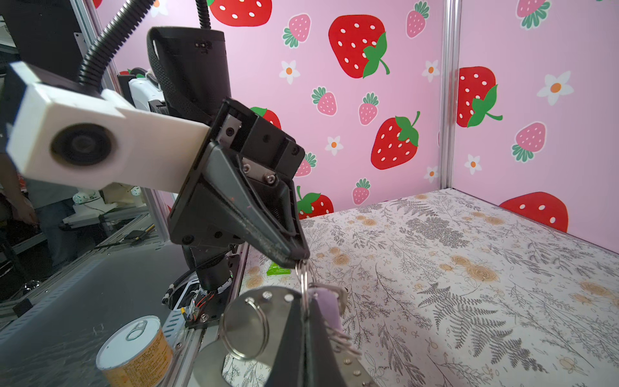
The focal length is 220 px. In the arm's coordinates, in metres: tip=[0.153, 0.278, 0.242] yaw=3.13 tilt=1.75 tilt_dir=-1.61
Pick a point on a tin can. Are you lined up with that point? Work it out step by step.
Tin can: at (134, 356)
Going straight down, the gripper lands: below the picture
Offset right in the picture ~ -0.248 m
Offset up in the picture ~ 0.144 m
Picture right, in the arm's axes = (cos(yaw), sin(yaw)) = (cos(3.13), sin(3.13)) = (-1.000, 0.012)
Picture up, in the arm's axes = (-sin(yaw), cos(yaw)) = (-0.012, -1.000)
Move = offset right * picture right + offset up * picture up = -0.248 * (-1.000, 0.012) + 0.144 * (-0.012, -1.000) = (0.246, -0.147) m
Target = tip + move = (0.153, 0.278) + (0.246, -0.147) = (0.399, 0.131) m
Distance to move = sqrt(0.246**2 + (-0.147)**2) = 0.287 m
Lined up (within 0.02 m)? 0.287 >= 0.02, so no
